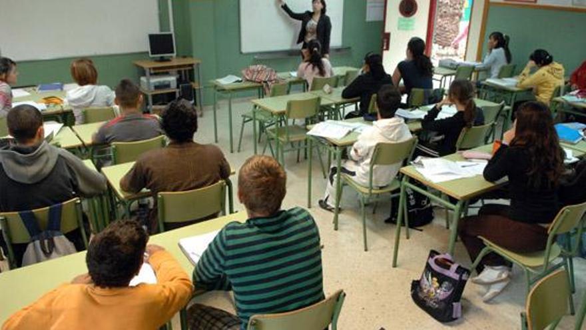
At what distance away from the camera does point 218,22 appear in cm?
720

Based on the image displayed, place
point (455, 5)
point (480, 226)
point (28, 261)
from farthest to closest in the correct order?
1. point (455, 5)
2. point (480, 226)
3. point (28, 261)

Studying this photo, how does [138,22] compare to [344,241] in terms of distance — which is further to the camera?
[138,22]

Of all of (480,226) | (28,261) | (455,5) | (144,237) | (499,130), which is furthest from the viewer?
(455,5)

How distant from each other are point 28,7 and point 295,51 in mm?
3969

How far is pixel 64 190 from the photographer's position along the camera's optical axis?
2479mm

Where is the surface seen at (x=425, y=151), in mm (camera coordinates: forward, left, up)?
(3977, -1122, 113)

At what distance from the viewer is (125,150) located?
3.25 m

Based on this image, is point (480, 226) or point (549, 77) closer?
point (480, 226)

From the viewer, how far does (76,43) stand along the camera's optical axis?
252 inches

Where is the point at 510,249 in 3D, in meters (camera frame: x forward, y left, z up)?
(2.67, -1.24, -0.48)

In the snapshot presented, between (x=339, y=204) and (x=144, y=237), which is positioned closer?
(x=144, y=237)

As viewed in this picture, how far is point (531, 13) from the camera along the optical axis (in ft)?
22.8

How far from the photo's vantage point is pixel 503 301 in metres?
2.97

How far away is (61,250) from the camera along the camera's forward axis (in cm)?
237

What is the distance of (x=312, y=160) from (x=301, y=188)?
0.83 m

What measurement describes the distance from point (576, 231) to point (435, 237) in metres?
0.99

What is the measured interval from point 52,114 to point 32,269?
284cm

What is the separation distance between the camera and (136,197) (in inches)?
105

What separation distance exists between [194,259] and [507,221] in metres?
1.84

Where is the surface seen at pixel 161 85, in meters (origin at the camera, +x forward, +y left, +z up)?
(6.65, 1.87, 1.13)

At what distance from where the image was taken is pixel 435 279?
279 cm

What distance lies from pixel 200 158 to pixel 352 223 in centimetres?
177
